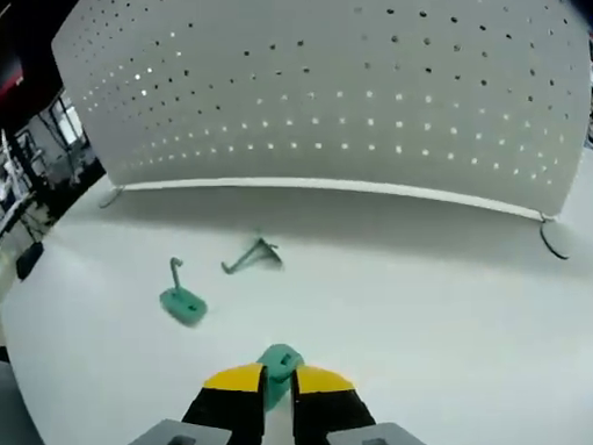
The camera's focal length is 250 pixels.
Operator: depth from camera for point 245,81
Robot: It's 8.2 inches away.
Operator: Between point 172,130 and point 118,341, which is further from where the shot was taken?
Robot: Point 172,130, by depth.
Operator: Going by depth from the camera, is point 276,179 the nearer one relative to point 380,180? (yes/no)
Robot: no
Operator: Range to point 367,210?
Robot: Maybe 8.9 inches.
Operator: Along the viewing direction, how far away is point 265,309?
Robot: The depth is 6.4 inches.
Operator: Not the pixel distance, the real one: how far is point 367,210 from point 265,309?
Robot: approx 5.2 inches
